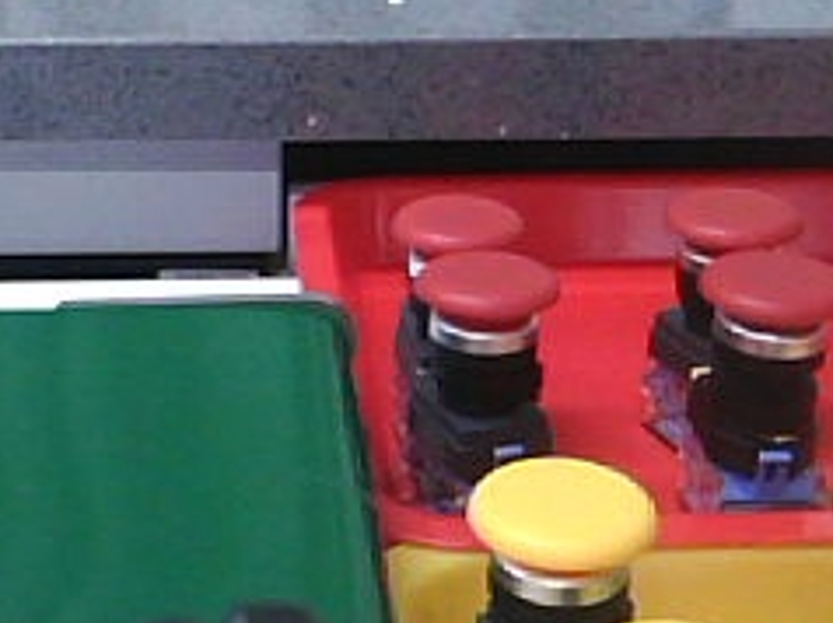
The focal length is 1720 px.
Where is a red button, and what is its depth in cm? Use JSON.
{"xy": [488, 292], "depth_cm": 45.2}
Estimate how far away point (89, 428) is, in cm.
40.5
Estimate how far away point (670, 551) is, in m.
0.43
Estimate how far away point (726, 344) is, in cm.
45.9
